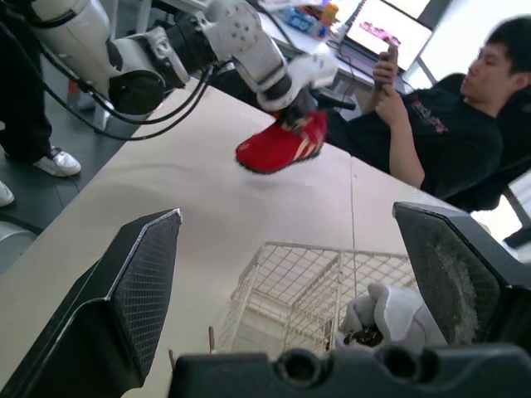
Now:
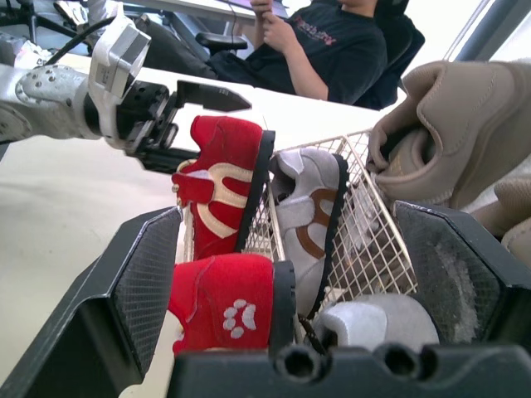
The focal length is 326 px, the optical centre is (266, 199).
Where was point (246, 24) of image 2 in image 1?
[361, 88]
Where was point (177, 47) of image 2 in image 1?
hidden
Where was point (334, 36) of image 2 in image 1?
[447, 126]
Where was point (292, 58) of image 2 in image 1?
[397, 135]
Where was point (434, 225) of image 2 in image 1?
on the gripper
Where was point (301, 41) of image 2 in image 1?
[411, 121]
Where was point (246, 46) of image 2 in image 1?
[353, 108]
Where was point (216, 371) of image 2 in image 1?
on the gripper
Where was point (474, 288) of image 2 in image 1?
on the gripper
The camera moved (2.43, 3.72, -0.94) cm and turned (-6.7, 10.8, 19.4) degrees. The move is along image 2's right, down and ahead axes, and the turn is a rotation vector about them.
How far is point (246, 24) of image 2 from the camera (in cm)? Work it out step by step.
Match in image 1: (361, 88)
Lens distortion: small
Corrected for the turn = (361, 88) rotated by (6.7, -10.8, -19.4) degrees = (252, 32)
Disparity in y = 32 − 24 = 8 px, too small to triangulate
Depth by eye ≈ 124.6 cm
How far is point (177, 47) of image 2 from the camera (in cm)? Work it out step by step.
Match in image 1: hidden, so can't triangulate
Depth by eye ≈ 105.2 cm
